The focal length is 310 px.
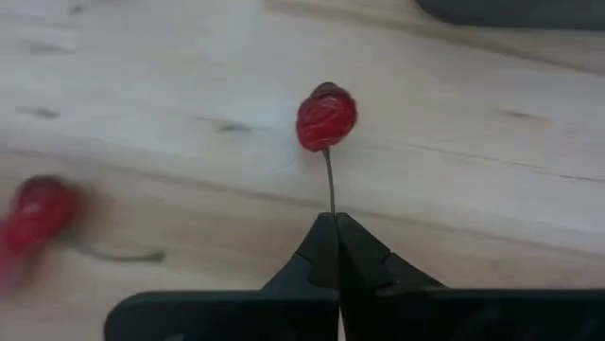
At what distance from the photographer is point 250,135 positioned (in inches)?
4.85

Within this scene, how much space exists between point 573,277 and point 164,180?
0.550 ft

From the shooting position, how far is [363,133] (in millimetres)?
125

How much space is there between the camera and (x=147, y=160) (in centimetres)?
12.1

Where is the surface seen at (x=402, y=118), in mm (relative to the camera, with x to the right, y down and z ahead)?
(40, -22, 126)

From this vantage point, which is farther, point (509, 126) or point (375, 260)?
point (509, 126)

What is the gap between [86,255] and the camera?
0.384 ft

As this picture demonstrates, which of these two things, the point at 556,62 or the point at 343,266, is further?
the point at 556,62

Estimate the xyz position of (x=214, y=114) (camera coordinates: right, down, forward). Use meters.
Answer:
(-0.036, -0.024, 0.123)

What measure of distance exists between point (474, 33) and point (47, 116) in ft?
0.587

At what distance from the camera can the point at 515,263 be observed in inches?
4.79

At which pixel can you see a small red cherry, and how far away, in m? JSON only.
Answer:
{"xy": [325, 117], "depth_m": 0.102}

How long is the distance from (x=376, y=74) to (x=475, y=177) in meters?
0.059

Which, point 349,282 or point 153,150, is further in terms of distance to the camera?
point 153,150

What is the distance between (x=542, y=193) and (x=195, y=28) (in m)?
0.158

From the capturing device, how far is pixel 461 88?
12.8cm

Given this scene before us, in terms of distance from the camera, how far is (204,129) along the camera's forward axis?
0.123 metres

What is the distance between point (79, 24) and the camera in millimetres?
125
